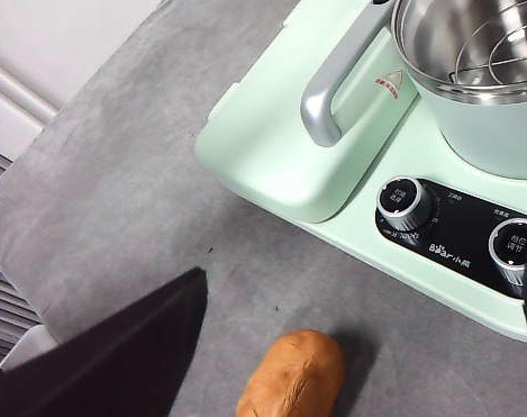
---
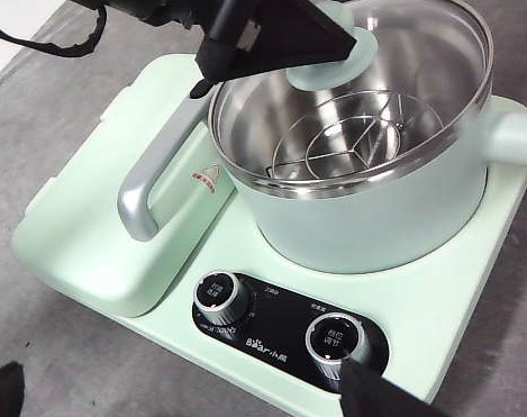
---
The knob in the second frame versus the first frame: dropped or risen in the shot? Dropped.
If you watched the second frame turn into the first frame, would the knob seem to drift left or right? Right.
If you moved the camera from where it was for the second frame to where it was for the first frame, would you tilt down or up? Down.
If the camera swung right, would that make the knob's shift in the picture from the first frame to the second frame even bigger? Yes.
